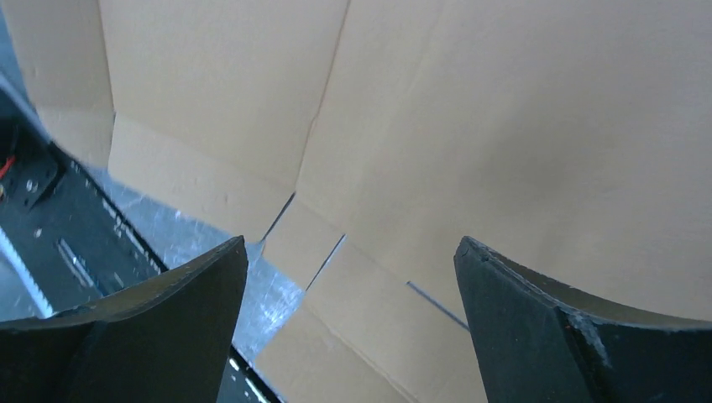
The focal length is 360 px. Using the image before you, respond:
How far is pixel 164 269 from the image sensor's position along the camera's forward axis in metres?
0.34

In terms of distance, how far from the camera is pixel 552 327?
0.251 ft

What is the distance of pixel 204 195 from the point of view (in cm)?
34.1

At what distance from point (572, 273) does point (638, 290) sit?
0.04 meters

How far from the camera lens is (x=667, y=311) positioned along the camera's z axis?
0.732 ft

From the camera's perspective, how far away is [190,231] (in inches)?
13.36

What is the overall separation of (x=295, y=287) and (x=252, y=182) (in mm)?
103

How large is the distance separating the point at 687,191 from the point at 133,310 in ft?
1.00

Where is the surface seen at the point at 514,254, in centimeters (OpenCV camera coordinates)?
(11.3, 3.7, 25.5)

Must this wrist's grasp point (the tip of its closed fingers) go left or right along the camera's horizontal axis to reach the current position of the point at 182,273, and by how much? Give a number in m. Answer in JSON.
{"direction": "left", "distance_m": 0.047}

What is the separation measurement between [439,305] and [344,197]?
111 mm

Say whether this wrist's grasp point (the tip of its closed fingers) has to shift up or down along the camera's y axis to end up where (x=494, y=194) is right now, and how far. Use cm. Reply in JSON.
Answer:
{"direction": "up", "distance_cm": 2.3}

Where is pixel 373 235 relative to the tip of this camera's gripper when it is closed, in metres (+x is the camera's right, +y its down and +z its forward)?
(0.017, 0.009, 0.137)

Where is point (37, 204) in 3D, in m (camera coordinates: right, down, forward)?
(-0.355, 0.002, 0.403)

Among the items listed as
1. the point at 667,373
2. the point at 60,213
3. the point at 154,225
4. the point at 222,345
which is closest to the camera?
the point at 667,373

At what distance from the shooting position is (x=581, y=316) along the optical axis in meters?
0.07

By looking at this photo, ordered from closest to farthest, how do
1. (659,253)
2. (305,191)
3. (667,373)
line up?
(667,373), (659,253), (305,191)

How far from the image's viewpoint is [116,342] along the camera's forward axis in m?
0.07

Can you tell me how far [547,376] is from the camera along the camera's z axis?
0.257 ft

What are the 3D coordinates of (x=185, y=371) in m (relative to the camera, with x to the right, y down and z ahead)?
(-0.044, 0.044, 0.094)

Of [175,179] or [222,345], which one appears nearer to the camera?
[222,345]

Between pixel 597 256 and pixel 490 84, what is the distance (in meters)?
0.14

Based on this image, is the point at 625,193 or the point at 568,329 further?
the point at 625,193

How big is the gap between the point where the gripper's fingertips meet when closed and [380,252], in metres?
0.14

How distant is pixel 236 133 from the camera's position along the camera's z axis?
339mm

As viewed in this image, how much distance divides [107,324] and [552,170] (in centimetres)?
27.1

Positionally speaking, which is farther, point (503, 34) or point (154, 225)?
point (154, 225)
